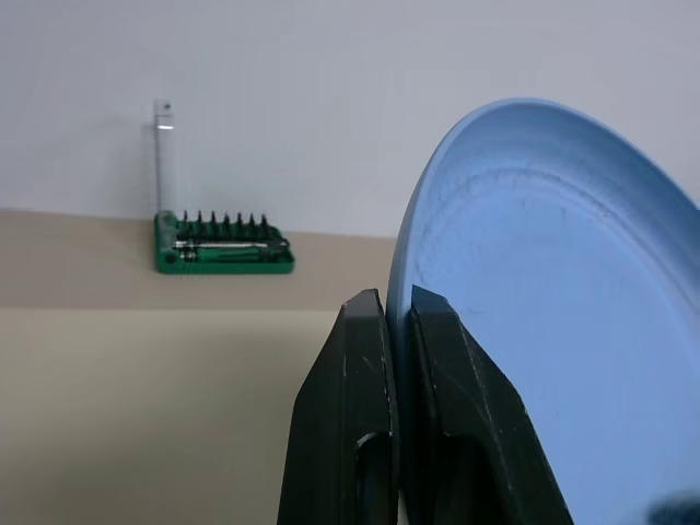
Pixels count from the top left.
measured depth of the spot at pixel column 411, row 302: 8.2 cm
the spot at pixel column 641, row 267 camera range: 18.9 cm
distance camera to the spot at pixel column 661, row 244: 19.6 cm
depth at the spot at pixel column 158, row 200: 52.5 cm
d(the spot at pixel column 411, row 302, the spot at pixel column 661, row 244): 17.5 cm
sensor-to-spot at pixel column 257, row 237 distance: 52.0 cm
